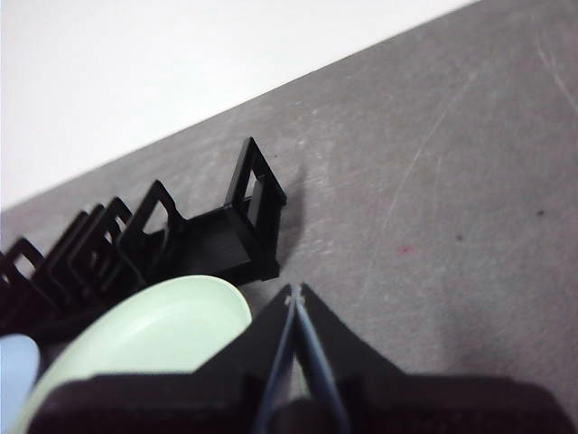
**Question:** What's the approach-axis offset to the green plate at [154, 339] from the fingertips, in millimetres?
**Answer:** 147

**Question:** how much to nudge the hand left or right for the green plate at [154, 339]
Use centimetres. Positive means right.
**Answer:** -10.6

